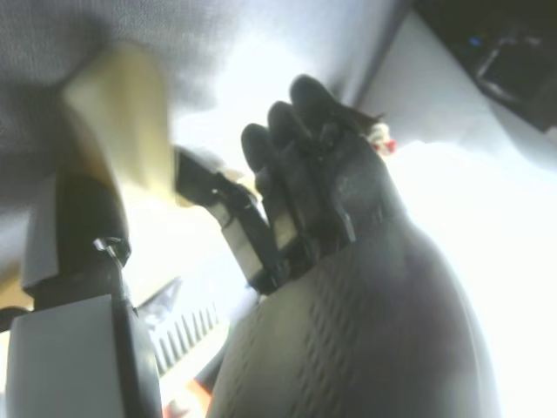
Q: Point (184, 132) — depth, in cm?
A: about 15.4 centimetres
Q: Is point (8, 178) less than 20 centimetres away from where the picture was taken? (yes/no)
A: yes
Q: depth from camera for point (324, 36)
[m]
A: about 0.204 metres
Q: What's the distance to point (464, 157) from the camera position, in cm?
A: about 33.4 centimetres
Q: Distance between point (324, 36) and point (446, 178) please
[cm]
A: about 24.7 centimetres
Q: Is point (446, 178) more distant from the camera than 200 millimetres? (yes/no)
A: yes
